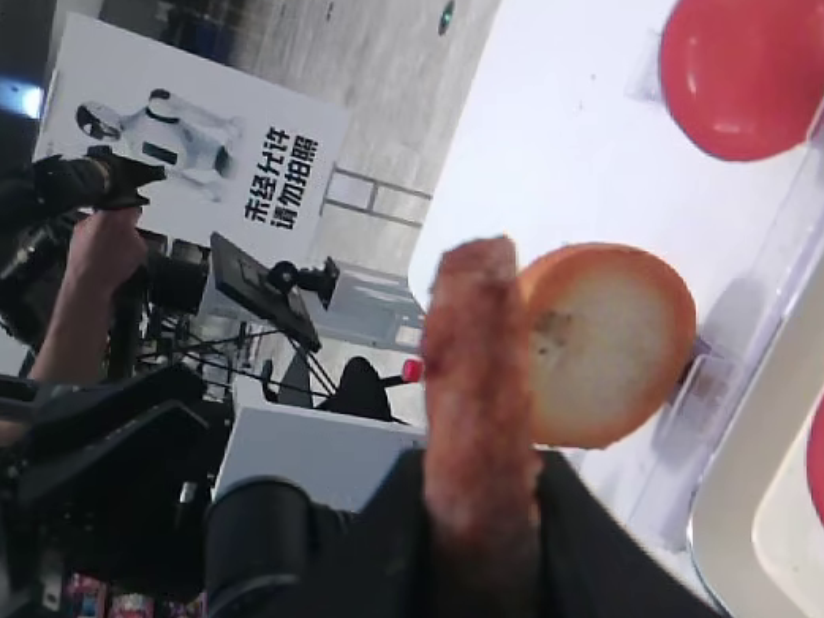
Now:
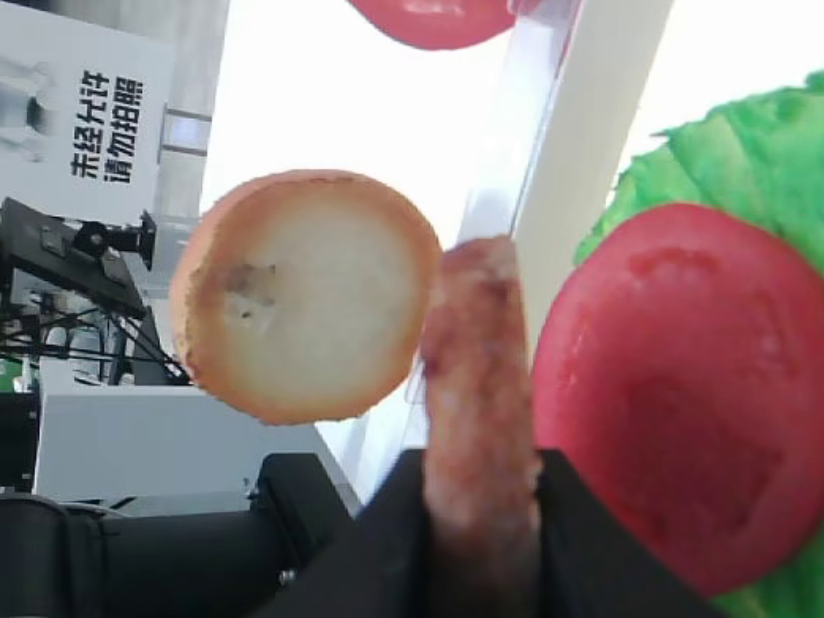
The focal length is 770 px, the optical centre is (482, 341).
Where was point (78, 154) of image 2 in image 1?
[252, 199]
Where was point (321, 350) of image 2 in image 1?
[590, 388]
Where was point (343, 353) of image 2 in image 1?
[605, 393]
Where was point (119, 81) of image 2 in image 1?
[298, 139]
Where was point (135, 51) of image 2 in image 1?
[315, 114]
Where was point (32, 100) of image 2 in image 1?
[222, 148]
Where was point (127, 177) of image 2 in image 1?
[290, 224]
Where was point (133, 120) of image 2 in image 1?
[304, 174]
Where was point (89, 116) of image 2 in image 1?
[267, 167]
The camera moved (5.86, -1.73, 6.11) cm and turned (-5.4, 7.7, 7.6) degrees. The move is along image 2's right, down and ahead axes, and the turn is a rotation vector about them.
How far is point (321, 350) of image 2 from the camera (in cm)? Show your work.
Same point in image 1: (590, 388)
Lens distortion: small
With the camera's turn undone = (590, 388) rotated by (5.4, -7.7, -7.6) degrees = (486, 308)
Shift in x = 486 - 321 = 165 px
Pixels from centre = 486 - 482 = 4 px
Depth = (focal length * move right - pixels from centre * move ahead) / shift = (770 * 5.86 - 4 * 6.11) / 165 = (4512.2 - 24.44) / 165 = 4487.76 / 165 = 27.2 cm
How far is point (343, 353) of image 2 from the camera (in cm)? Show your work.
Same point in image 1: (605, 393)
Lens distortion: small
With the camera's turn undone = (605, 393) rotated by (5.4, -7.7, -7.6) degrees = (502, 311)
Shift in x = 502 - 343 = 159 px
Pixels from centre = 502 - 482 = 20 px
Depth = (focal length * move right - pixels from centre * move ahead) / shift = (770 * 5.86 - 20 * 6.11) / 159 = (4512.2 - 122.2) / 159 = 4390 / 159 = 27.6 cm
